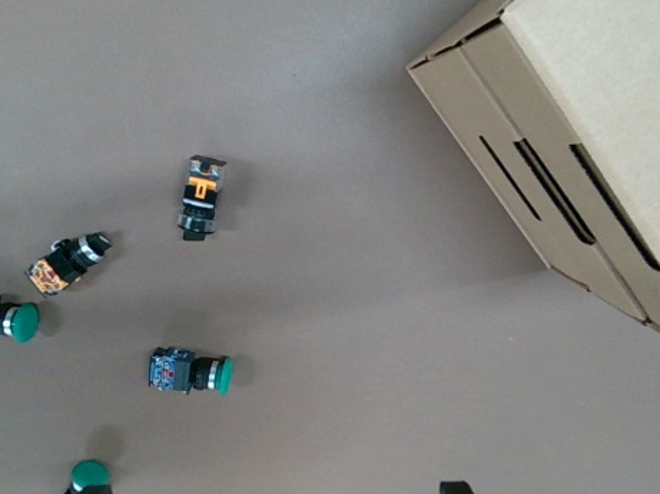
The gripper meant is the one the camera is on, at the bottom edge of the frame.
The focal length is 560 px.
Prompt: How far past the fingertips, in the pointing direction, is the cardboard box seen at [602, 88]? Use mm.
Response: 115mm.

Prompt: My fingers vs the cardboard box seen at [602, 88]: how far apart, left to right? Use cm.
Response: 15.0cm to the right.

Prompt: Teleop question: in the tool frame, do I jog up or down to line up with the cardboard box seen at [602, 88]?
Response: Up.

